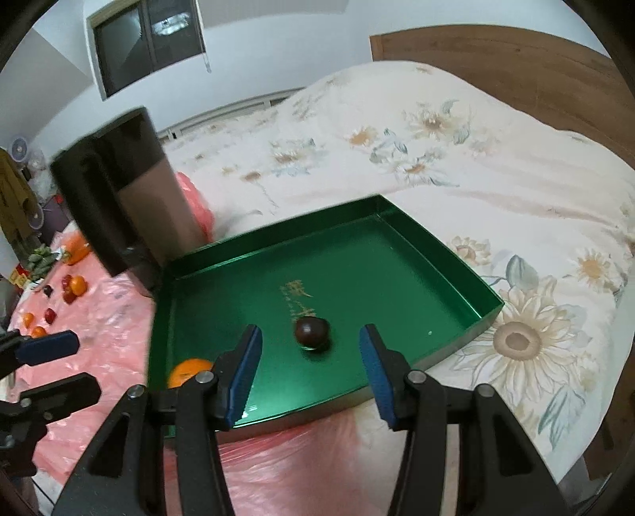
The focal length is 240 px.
**What is the distance between the camera and the plum at pixel [312, 332], in millimetres? No need to be exact. Format: JSON**
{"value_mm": 183}

**From the camera, how far is the point at [262, 133], in millimetres? No need to be exact. Format: JSON**
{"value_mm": 776}

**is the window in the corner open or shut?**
It looks shut.

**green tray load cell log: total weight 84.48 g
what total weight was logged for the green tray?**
84.48 g

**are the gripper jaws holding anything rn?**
No, the black jaws in front are open with nothing between them being gripped.

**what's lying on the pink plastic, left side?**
small orange and dark red fruits, some greenery

**Is the distance from the camera to the point at [390, 384] greater than the distance to the point at [247, 192]? Format: JSON**
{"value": false}

**From the camera's point of view, is the point at [285, 414] more than 300 millimeters away? Format: JSON**
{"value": false}

